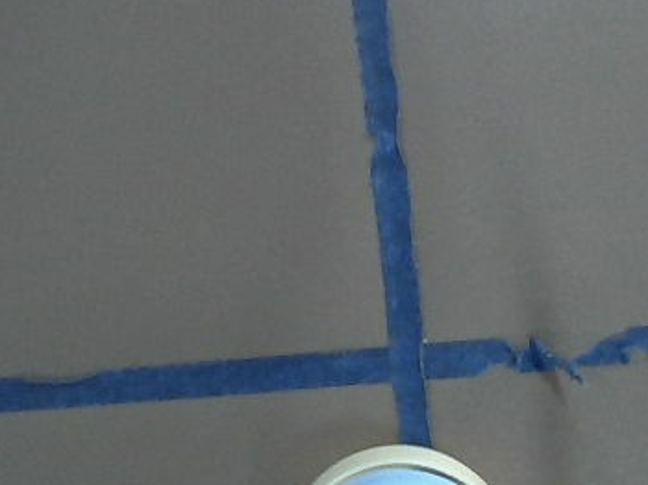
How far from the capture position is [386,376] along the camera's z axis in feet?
0.787

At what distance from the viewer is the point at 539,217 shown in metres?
0.238

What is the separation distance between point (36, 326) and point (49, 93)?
67 mm

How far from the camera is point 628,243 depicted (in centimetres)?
23.7

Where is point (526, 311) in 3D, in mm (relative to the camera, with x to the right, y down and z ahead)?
(56, 19, 238)

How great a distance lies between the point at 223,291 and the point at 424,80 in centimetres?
8.2

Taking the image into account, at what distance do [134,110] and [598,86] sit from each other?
0.130 meters

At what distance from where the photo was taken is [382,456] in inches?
9.13

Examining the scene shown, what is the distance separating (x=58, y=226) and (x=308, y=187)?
0.073 meters

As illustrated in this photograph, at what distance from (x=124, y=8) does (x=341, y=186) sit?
81 millimetres

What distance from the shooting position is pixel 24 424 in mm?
245

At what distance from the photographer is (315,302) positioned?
24.1 centimetres

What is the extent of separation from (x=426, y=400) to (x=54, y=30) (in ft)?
0.490

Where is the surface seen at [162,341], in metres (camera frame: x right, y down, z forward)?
(-0.046, 0.028, 0.243)

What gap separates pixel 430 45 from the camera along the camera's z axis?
23.8cm

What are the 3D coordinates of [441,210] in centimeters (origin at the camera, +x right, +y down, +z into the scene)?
(3.3, -0.9, 23.9)

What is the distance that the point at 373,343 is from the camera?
0.240 metres

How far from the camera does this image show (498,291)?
23.8cm
